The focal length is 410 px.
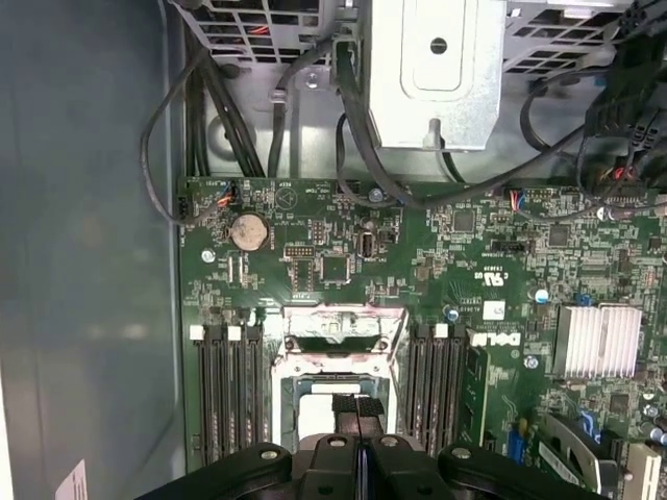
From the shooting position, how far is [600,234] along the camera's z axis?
24.6 centimetres

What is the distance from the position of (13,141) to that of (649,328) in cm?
32.7

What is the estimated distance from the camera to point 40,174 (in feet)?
0.372

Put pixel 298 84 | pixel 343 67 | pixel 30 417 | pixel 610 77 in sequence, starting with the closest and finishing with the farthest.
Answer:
pixel 30 417 < pixel 343 67 < pixel 610 77 < pixel 298 84

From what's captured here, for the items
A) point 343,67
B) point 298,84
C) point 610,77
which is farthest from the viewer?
point 298,84

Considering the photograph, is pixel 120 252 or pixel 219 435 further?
pixel 219 435

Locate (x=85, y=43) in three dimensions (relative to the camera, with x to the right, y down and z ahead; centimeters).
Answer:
(-8.2, -7.1, 13.5)

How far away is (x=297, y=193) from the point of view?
0.767 ft

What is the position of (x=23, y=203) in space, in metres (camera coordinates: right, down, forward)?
(-0.081, -0.013, 0.107)

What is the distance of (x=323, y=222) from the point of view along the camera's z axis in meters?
0.237

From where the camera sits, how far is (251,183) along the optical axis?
0.760ft

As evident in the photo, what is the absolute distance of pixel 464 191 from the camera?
22.9 centimetres

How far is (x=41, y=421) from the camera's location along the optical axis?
0.117 m

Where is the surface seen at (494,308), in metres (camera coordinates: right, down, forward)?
(0.098, 0.033, 0.249)

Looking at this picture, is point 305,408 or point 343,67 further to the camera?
point 305,408

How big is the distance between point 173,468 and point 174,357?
6.5cm

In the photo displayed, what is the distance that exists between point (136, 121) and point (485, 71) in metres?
0.144

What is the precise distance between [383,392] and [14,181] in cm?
21.2

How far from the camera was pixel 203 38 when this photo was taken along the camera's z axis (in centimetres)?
19.3

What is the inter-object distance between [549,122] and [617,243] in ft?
0.275

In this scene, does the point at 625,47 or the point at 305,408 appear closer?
the point at 625,47

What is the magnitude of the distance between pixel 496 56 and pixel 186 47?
0.159 metres

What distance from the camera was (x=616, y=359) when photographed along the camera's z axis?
245mm
